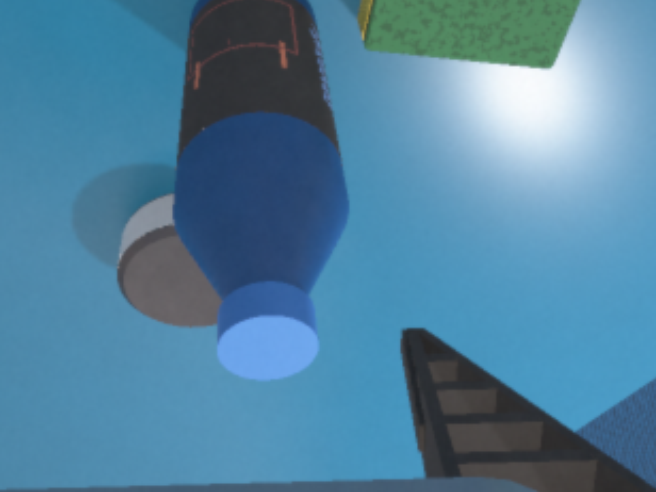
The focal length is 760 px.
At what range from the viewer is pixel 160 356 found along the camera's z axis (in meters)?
0.54

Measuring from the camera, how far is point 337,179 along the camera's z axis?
0.26m

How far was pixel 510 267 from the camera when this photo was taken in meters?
0.51

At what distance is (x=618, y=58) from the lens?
15.65 inches

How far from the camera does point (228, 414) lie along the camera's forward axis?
1.942 ft

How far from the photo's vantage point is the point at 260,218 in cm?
24.0

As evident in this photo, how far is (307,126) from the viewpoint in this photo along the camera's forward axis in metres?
0.27

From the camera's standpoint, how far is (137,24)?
1.167ft
